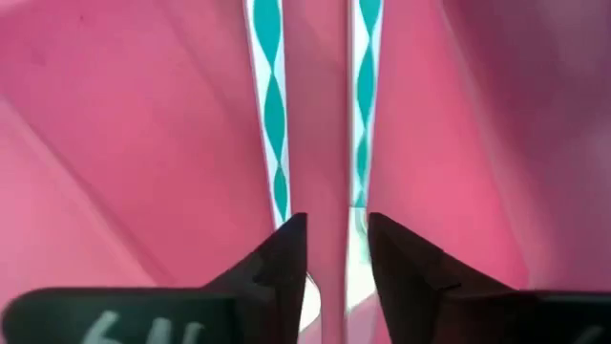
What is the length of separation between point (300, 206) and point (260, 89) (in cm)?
5.2

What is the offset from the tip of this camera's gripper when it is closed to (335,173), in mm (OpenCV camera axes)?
(1, -19, 28)

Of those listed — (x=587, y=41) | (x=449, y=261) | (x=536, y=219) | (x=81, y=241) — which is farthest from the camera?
(x=536, y=219)

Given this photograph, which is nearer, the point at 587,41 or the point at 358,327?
the point at 587,41

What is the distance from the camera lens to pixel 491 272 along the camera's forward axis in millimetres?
166

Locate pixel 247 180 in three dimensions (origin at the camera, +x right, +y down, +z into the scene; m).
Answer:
(-0.026, 0.003, 0.131)

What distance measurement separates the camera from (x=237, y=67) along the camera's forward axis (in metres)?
0.123

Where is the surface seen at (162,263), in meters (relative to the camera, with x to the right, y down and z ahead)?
(-0.062, 0.038, 0.129)

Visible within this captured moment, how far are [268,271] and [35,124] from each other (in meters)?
0.110

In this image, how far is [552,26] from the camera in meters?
0.096

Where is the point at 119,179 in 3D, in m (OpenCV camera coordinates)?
(-0.075, 0.002, 0.121)

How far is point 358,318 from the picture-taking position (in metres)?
0.151

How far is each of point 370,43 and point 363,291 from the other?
0.114 metres

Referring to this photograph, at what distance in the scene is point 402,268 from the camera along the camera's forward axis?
0.244ft

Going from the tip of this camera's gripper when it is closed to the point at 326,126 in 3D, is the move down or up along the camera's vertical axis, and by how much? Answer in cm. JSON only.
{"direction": "up", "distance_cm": 3.9}

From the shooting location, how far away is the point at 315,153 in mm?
134

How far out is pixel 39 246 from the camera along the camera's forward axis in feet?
0.388

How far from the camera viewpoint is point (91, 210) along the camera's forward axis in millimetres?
120

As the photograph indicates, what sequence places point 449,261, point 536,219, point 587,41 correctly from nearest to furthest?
point 449,261 < point 587,41 < point 536,219

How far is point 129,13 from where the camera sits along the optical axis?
0.368ft

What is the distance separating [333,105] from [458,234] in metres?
0.093

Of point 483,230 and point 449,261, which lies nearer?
point 449,261

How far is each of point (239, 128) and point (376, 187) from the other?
6.7 centimetres

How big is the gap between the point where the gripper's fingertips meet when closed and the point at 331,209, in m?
0.030

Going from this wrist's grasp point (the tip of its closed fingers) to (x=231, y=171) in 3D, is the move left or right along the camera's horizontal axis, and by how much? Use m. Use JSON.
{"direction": "left", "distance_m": 0.043}

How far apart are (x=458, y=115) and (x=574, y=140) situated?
45 millimetres

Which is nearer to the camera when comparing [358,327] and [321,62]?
[321,62]
